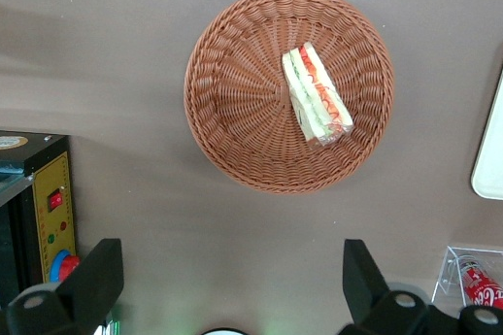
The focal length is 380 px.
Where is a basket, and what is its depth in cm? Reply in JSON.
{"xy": [232, 81], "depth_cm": 56.4}
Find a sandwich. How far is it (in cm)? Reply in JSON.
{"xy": [316, 95], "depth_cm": 48.8}
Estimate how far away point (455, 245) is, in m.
0.652
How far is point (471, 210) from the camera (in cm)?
63.3
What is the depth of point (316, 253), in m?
0.659
